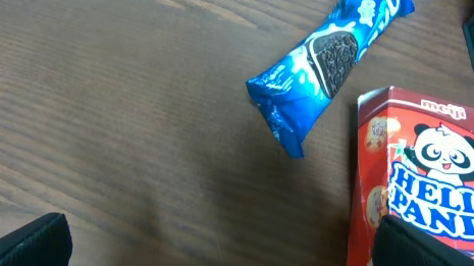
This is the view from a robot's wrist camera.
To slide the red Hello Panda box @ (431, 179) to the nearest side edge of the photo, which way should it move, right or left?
right
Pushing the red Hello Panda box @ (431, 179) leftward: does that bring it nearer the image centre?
yes
